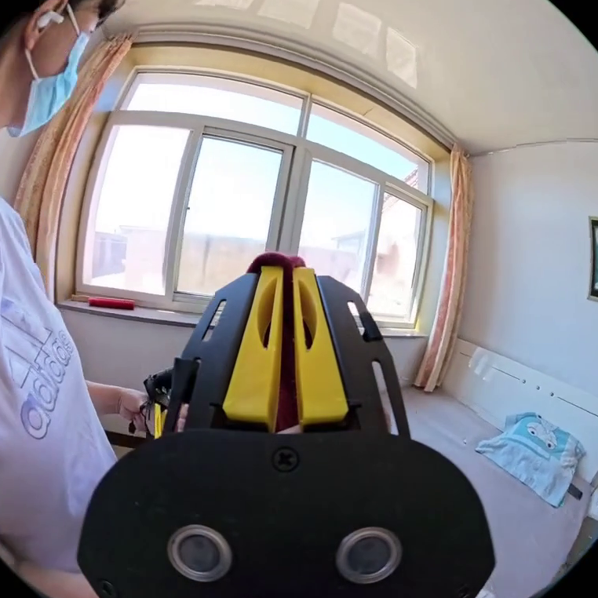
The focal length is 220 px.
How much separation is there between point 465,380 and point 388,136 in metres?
2.307

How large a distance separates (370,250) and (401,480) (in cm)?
174.8

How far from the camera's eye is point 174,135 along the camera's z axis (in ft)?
3.509

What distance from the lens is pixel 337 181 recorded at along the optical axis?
1494 millimetres

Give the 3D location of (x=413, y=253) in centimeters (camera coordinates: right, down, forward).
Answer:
(110.3, -42.5, 191.1)

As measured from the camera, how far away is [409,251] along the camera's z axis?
188.4 centimetres

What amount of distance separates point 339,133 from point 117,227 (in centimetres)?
179.3

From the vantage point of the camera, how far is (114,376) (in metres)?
0.973

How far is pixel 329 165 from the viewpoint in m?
1.451

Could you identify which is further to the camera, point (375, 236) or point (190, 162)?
point (375, 236)

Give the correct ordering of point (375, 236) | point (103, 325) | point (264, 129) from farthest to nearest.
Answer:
1. point (375, 236)
2. point (264, 129)
3. point (103, 325)

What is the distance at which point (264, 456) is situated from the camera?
0.045 m

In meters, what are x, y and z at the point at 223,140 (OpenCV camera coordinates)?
(-0.501, -1.067, 1.187)

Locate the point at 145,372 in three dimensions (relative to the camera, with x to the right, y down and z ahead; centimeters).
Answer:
(-88.0, 42.8, 103.5)

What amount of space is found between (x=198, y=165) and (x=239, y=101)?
61.9 centimetres

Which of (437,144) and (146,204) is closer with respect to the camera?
(146,204)

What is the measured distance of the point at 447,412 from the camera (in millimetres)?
1401

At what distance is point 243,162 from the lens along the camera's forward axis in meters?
1.266

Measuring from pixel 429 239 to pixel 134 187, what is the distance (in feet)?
8.149

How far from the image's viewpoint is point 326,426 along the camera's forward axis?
6.0 cm

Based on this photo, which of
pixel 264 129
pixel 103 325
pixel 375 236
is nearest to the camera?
pixel 103 325

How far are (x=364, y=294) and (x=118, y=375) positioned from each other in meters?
1.798

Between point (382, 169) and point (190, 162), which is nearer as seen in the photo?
point (190, 162)
